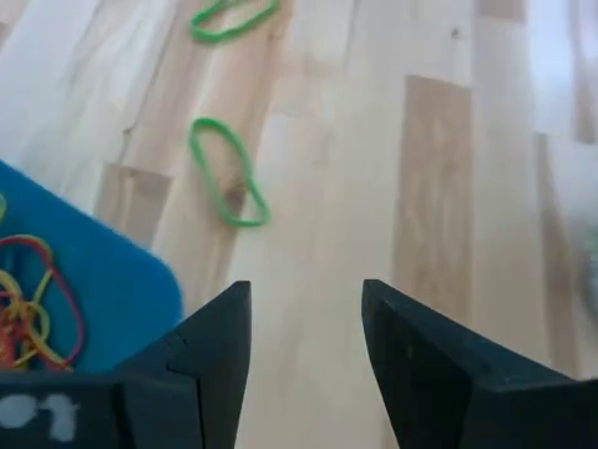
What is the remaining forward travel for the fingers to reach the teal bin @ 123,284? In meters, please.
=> Measured along the approach axis, the fingertips are short of the teal bin @ 123,284 by 0.087 meters.
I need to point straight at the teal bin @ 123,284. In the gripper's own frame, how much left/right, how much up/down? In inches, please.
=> The sideways and vertical offset from the gripper's axis to the teal bin @ 123,284 is 3.4 inches left and 1.7 inches down.
